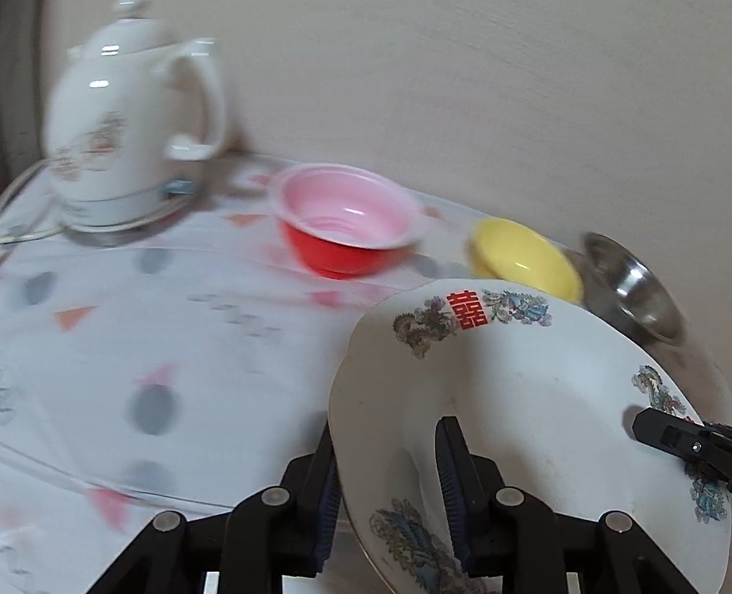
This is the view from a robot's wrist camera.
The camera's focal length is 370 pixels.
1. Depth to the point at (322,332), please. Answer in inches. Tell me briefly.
The distance between the lens and the point at (322,332) is 9.6 in.
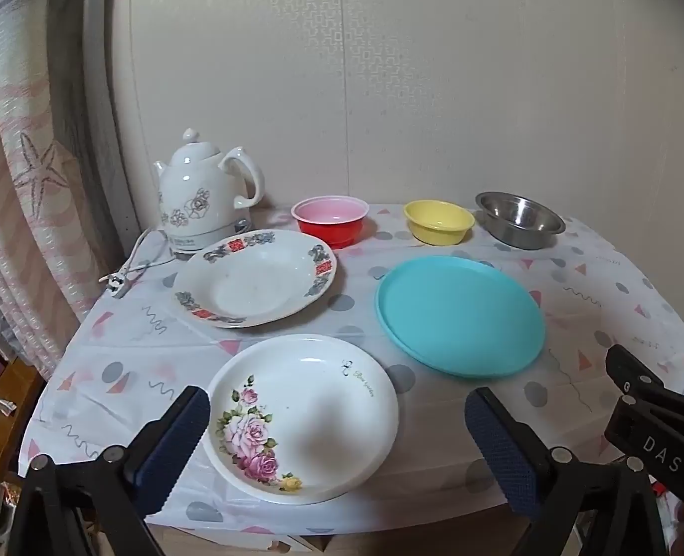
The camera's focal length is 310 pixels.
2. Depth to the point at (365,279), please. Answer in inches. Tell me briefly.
The distance between the lens and the point at (365,279) is 15.3 in.
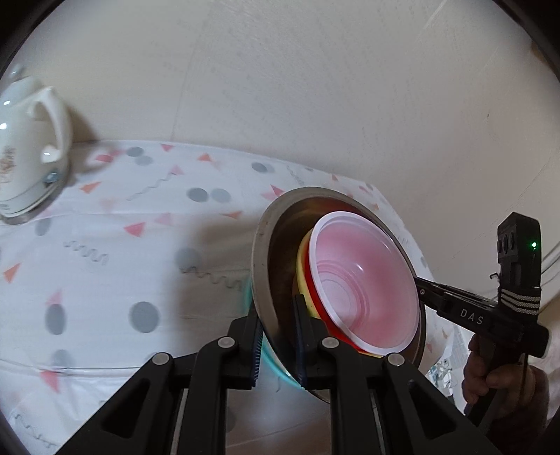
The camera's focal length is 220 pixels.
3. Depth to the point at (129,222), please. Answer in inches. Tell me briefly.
The distance between the lens and the point at (129,222) is 8.3 in.
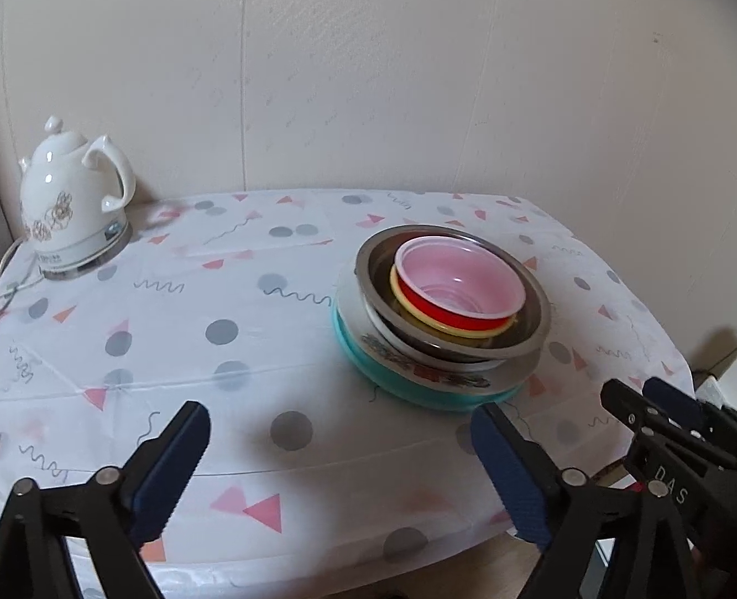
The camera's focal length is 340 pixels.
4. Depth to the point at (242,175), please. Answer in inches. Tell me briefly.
The distance between the lens and the point at (242,175) is 19.6 in.
